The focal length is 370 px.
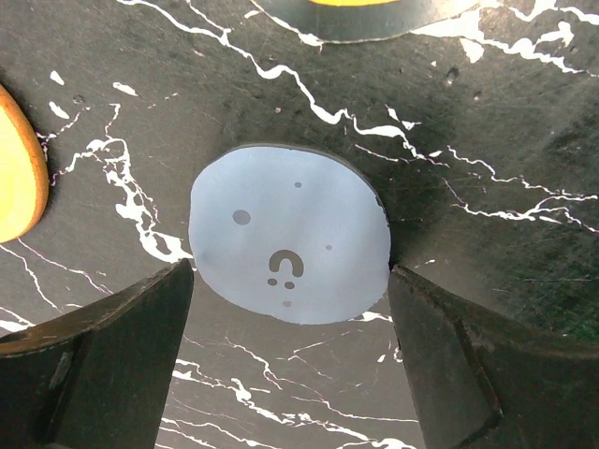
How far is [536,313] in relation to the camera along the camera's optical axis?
15.3 cm

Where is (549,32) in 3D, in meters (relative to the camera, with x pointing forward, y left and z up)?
(0.099, -0.070, 0.053)

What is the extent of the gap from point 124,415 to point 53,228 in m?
0.105

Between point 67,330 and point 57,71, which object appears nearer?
point 67,330

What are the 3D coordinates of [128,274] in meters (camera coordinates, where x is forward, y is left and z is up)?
(0.171, 0.077, -0.022)

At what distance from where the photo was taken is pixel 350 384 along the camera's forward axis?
0.196 m

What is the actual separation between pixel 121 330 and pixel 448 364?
8.2cm

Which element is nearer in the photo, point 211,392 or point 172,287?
point 172,287

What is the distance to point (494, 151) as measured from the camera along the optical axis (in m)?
0.118

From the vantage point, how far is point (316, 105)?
0.118 metres

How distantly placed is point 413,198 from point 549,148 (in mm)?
44

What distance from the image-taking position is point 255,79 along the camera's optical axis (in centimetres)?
11.6

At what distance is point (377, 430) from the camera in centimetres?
21.7

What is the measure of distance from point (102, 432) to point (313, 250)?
0.289 feet

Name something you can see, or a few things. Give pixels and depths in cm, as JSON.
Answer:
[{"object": "grey-blue coaster", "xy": [288, 245], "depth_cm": 14.4}]

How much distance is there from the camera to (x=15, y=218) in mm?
151

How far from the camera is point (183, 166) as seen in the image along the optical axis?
136 millimetres

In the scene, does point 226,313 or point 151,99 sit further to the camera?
point 226,313
